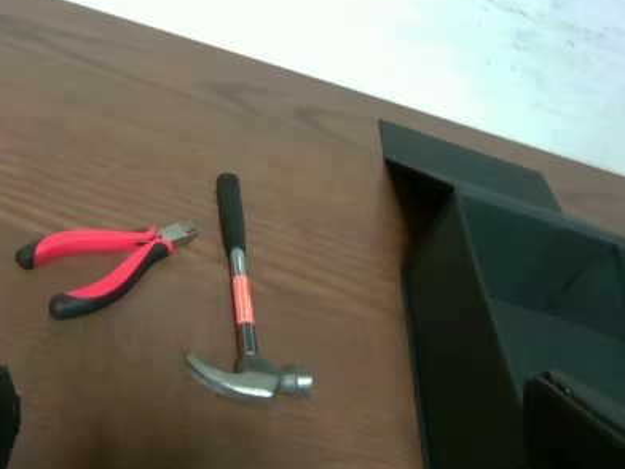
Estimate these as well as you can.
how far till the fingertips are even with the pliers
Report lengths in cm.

15.1 cm

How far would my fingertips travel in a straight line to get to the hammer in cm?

17.9 cm

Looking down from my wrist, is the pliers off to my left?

Yes

